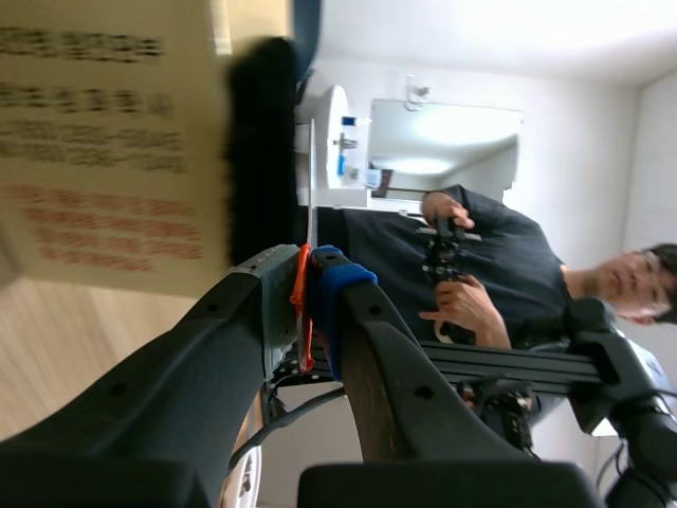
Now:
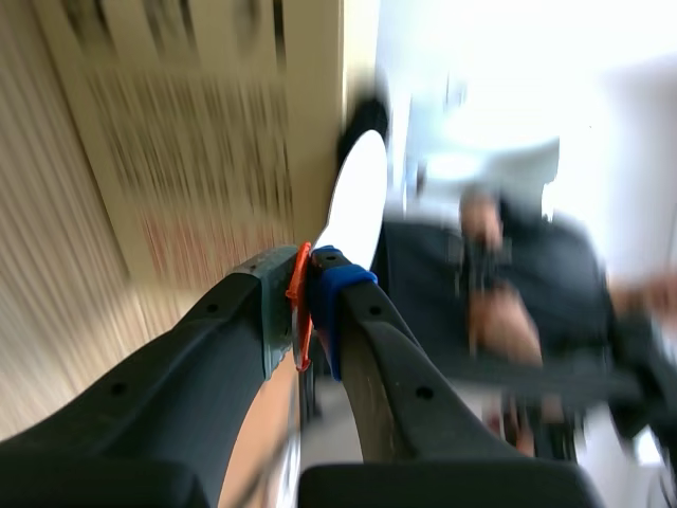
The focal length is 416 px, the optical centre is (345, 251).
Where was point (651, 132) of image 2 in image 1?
[600, 129]
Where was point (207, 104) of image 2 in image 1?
[73, 54]
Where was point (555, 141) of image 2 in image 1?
[513, 138]
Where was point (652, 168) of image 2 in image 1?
[602, 164]
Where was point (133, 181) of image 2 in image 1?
[2, 151]
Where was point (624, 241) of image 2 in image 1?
[578, 234]
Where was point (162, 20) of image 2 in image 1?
out of view
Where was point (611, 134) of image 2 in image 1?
[564, 131]
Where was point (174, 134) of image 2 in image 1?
[40, 93]
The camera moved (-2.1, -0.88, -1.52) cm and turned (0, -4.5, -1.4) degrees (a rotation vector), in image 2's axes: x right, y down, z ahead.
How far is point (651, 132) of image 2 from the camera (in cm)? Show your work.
In image 1: (600, 129)
Lens distortion: small
Corrected for the turn = (600, 129) rotated by (0, 4.5, 1.4) degrees = (650, 129)
Disparity in y = 129 - 132 = -3 px, too small to triangulate
Depth by eye ≈ 233.5 cm
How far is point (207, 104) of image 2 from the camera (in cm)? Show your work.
In image 1: (73, 54)
Lens distortion: small
Corrected for the turn = (73, 54) rotated by (0, 4.5, 1.4) degrees = (122, 57)
Disparity in x = 122 - 207 = -85 px
Pixels from centre = 122 - 345 = -223 px
Depth = (focal length × move right - pixels from centre × move ahead) / disparity = (416 × (-2.1) - (-223) × (-1.52)) / (-85) = (-873.6 - 338.96) / (-85) = -1212.56 / (-85) = 14.3 cm
